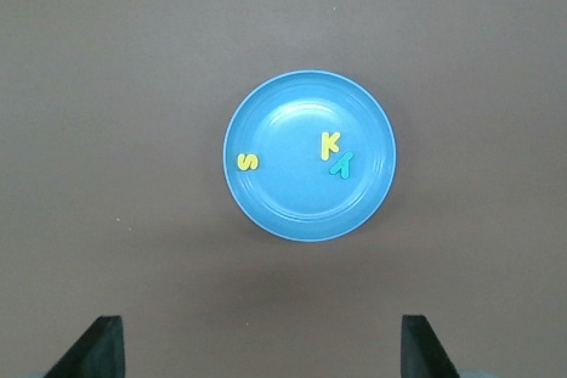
To bring the tool in line with the blue plate at (310, 141), nudge it right.
The distance from the camera to the blue plate at (310, 141) is 55.5 cm.
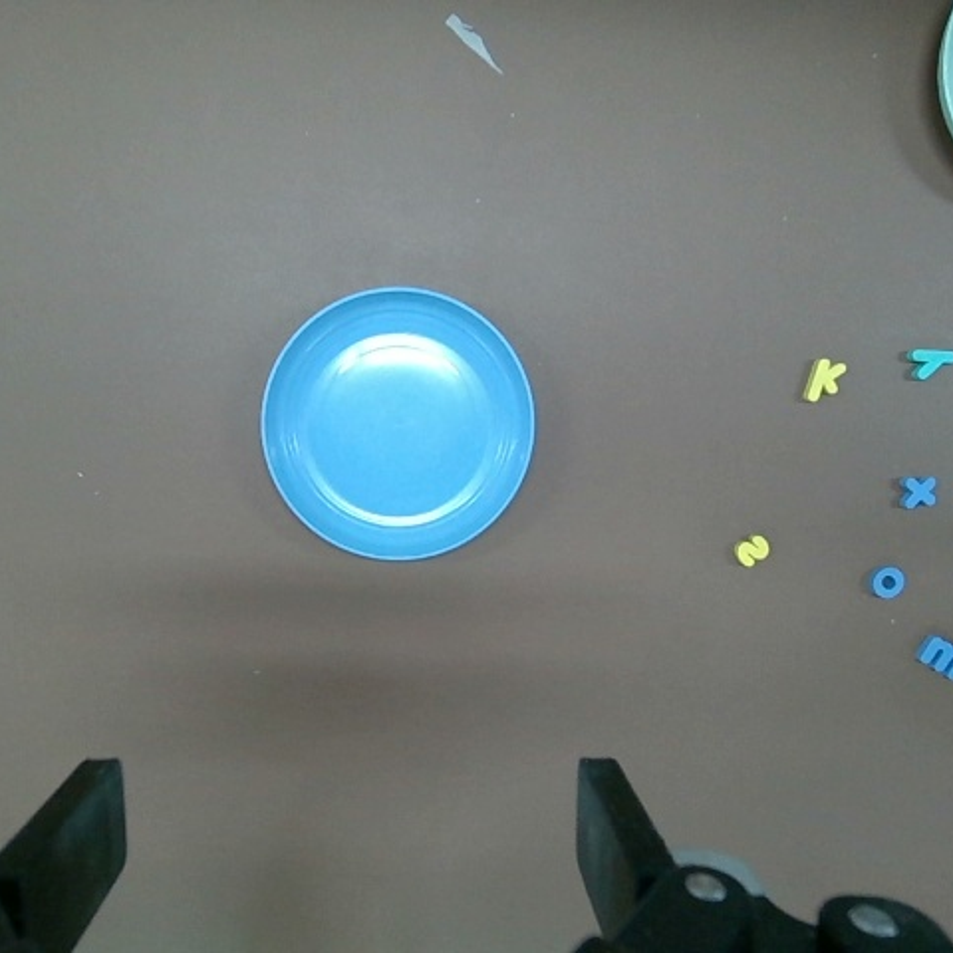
The distance from the camera to the blue plate at (398, 402) is 57.2 cm.
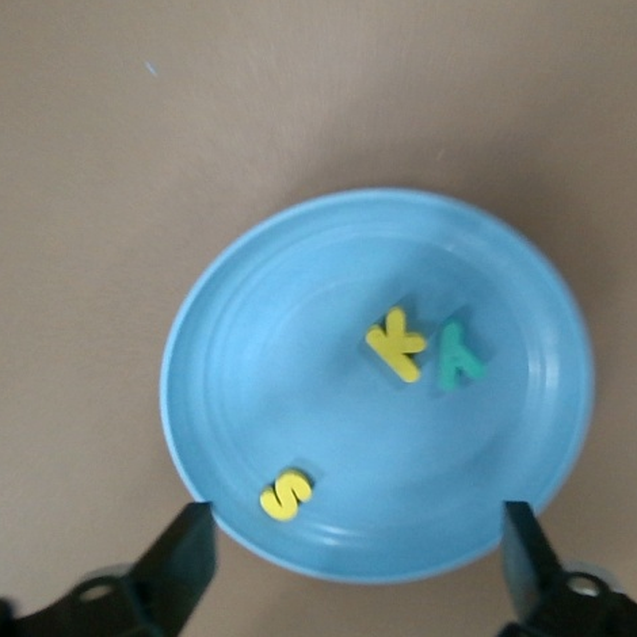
The distance from the camera to the blue plate at (275, 385) is 25.3 cm.
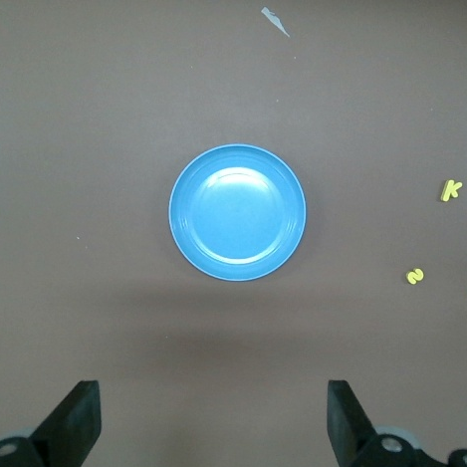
The distance from the camera to the blue plate at (237, 201) is 57.2 cm.
